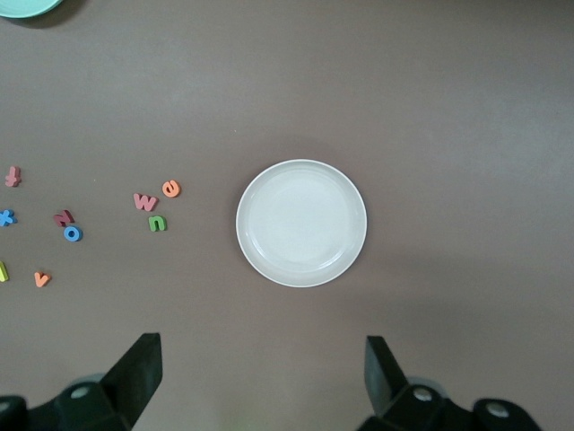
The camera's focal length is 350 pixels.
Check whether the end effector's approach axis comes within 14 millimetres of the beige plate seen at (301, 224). no
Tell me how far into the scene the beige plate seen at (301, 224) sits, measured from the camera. 545 millimetres
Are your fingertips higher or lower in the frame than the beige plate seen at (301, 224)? lower
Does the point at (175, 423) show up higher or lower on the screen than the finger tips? lower
